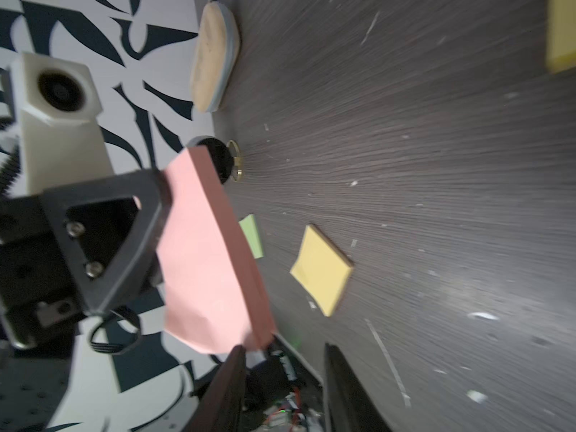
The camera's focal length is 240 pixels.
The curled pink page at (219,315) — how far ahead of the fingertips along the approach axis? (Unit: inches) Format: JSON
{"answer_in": 0.4}
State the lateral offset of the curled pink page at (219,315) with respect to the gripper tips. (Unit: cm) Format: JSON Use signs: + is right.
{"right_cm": -2.9}
